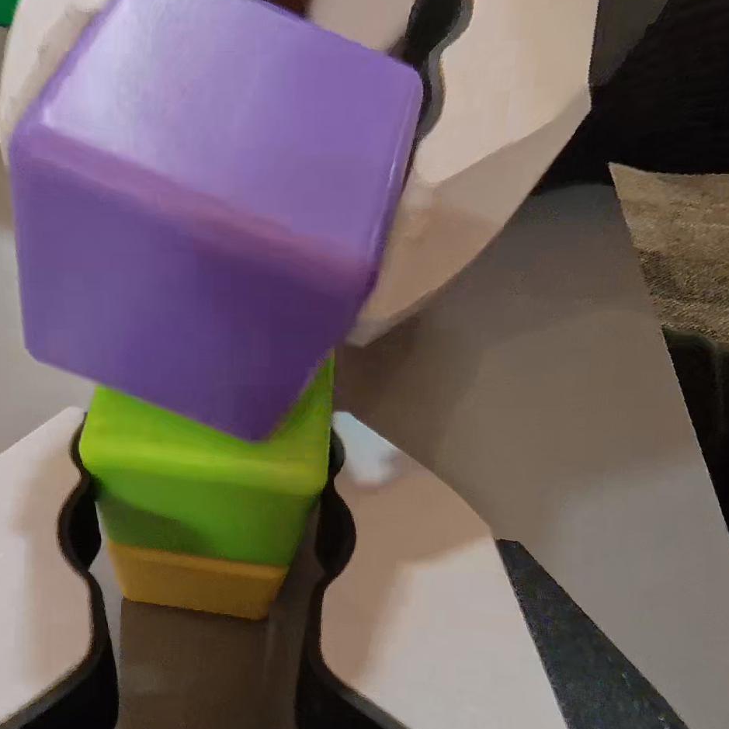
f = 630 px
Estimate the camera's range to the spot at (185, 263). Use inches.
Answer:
Looks like 3 in.
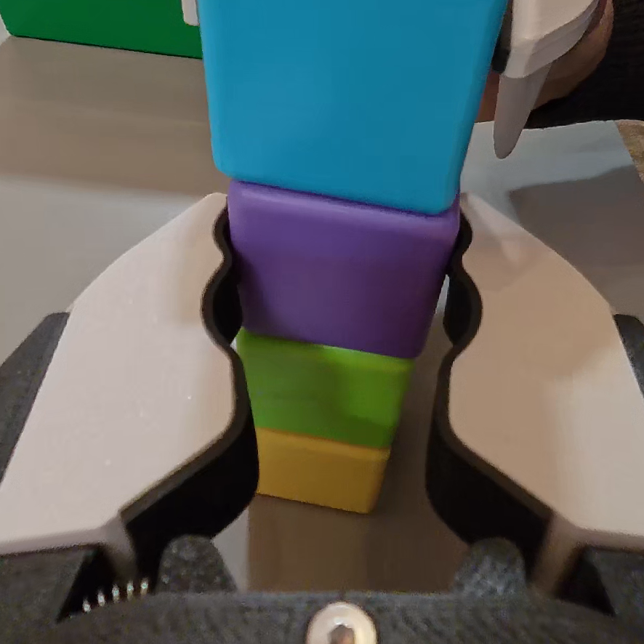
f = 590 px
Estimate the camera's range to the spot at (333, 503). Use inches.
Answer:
Looks like 7 in.
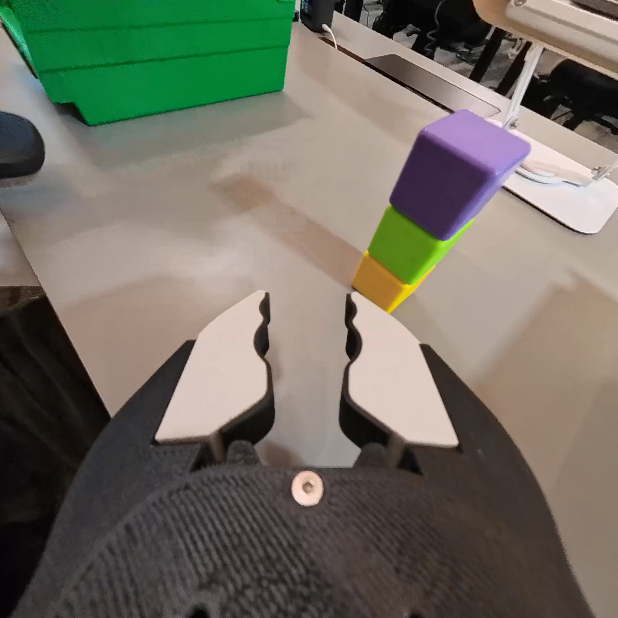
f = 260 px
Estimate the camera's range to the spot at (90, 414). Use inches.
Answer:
Looks like 9 in.
